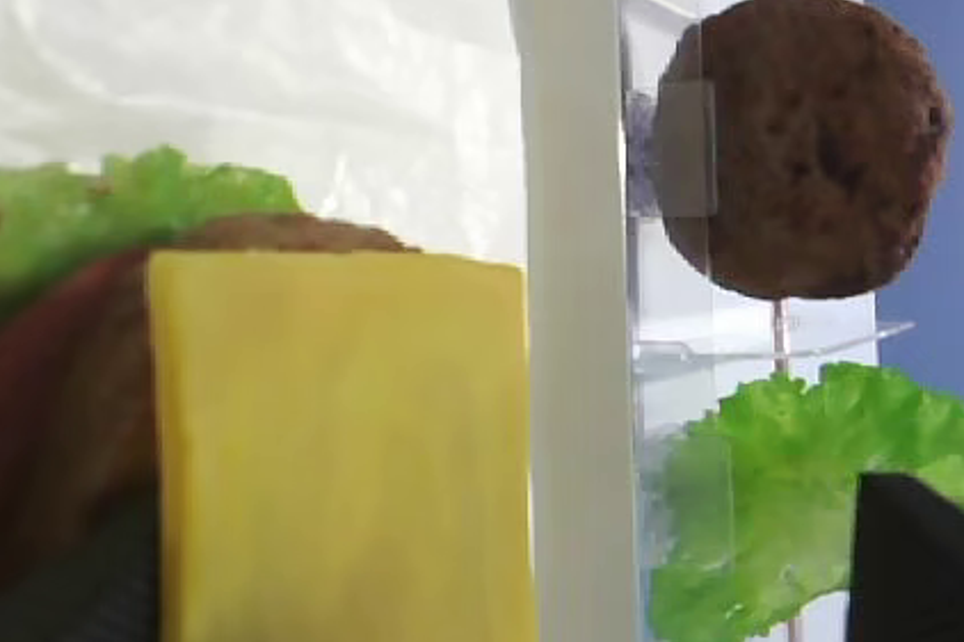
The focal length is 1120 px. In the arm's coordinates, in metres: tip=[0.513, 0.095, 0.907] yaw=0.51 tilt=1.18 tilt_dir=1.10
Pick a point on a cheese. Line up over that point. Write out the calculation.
Cheese: pixel (341, 554)
Going straight down, the gripper lands at: (324, 547)
Gap right in the picture ≈ 0.004 m
Gap up in the picture ≈ -0.001 m
Picture right, in the arm's axes = (cos(yaw), sin(yaw)) = (cos(0.51), sin(0.51)) = (0.873, 0.488)
Picture up, in the arm's axes = (-sin(yaw), cos(yaw)) = (-0.488, 0.873)
Move = gap right × picture right + gap up × picture up = 0.004 × (0.873, 0.488) + (-0.001) × (-0.488, 0.873) = (0.004, 0.001) m
Target = tip + move = (0.513, 0.095) + (0.004, 0.001) = (0.517, 0.096) m
Length of the move = √(0.004² + 0.001²) = 0.004 m
Lined up before moving (within 0.02 m)? 0.004 < 0.02, so yes
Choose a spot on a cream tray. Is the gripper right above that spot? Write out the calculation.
Cream tray: pixel (569, 254)
Going straight down, the gripper lands at: (324, 547)
Gap right in the picture ≈ 0.139 m
Gap up in the picture ≈ 0.063 m
Picture right, in the arm's axes = (cos(yaw), sin(yaw)) = (cos(0.51), sin(0.51)) = (0.873, 0.488)
Picture up, in the arm's axes = (-sin(yaw), cos(yaw)) = (-0.488, 0.873)
Move = gap right × picture right + gap up × picture up = 0.139 × (0.873, 0.488) + 0.063 × (-0.488, 0.873) = (0.091, 0.123) m
Target = tip + move = (0.513, 0.095) + (0.091, 0.123) = (0.604, 0.218) m
Length of the move = √(0.091² + 0.123²) = 0.153 m
Lined up (within 0.02 m)? 0.153 ≥ 0.02, so no
